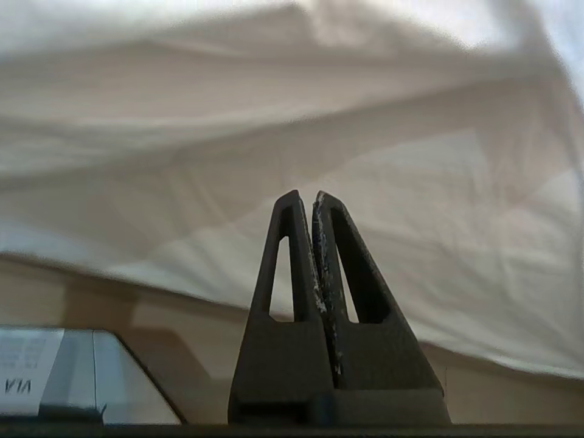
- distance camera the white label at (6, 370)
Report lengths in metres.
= 0.510
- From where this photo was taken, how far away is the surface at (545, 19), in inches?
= 6.9
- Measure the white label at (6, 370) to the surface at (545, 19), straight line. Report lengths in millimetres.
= 659
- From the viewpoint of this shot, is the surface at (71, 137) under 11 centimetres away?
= Nope.
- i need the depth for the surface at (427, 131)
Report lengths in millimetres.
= 283
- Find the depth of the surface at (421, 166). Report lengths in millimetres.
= 287
